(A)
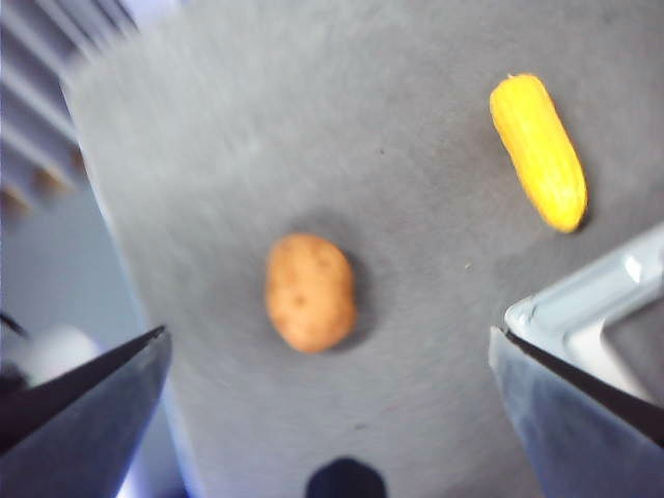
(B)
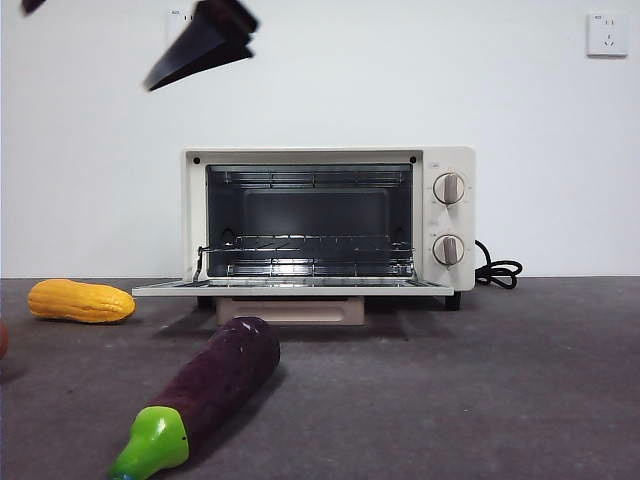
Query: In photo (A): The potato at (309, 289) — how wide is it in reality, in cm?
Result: 6.5
